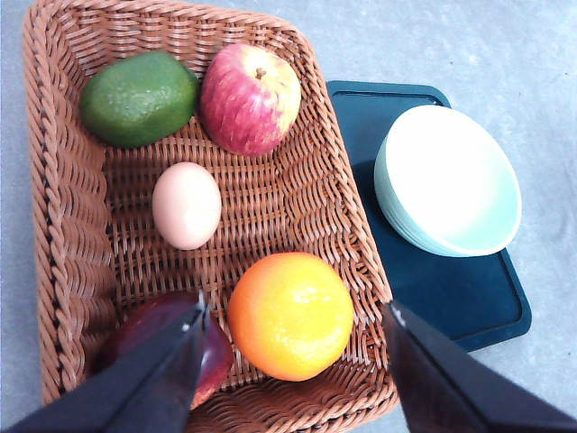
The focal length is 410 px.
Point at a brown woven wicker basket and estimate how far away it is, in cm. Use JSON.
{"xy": [62, 226], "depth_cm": 21.4}
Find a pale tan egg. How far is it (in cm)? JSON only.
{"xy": [187, 206], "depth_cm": 25.7}
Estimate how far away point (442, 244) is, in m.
0.323
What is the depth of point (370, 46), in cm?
46.3
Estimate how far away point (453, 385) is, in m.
0.082
